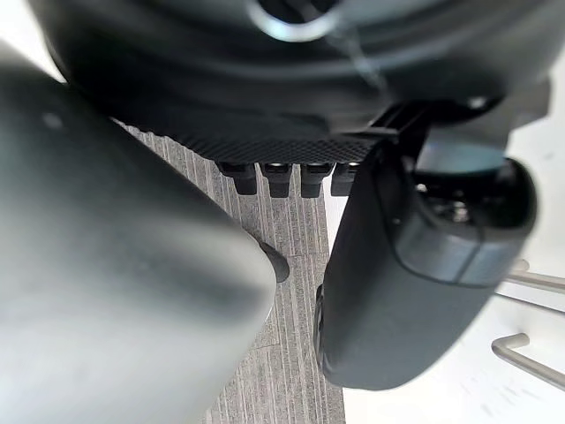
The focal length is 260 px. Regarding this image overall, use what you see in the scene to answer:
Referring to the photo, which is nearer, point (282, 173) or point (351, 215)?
point (351, 215)

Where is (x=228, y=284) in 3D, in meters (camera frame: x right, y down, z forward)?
(-0.018, 0.016, 0.070)

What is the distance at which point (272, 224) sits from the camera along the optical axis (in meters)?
0.655

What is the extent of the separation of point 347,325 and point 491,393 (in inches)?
11.83

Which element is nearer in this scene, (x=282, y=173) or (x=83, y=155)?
(x=83, y=155)

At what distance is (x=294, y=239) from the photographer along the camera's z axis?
66.4 cm

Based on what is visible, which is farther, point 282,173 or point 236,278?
point 282,173

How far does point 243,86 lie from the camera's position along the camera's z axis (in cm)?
4.9

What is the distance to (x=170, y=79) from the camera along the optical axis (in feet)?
0.160

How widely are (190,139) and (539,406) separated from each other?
1.054 feet

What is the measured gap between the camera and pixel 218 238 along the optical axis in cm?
7.2

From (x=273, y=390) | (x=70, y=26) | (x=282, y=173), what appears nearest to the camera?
(x=70, y=26)

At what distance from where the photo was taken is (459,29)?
0.037 metres

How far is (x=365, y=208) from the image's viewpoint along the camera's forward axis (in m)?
0.060

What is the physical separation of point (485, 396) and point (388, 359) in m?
0.298

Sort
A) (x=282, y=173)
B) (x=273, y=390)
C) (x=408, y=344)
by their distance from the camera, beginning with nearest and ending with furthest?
1. (x=408, y=344)
2. (x=282, y=173)
3. (x=273, y=390)

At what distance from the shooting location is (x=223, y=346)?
0.069 meters

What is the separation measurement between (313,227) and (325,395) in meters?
0.445

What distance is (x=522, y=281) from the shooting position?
0.203 meters

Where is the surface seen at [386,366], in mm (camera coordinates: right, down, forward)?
(26, 40, 75)

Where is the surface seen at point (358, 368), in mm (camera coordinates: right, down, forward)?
(20, 43, 80)

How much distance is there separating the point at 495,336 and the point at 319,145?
0.286 meters
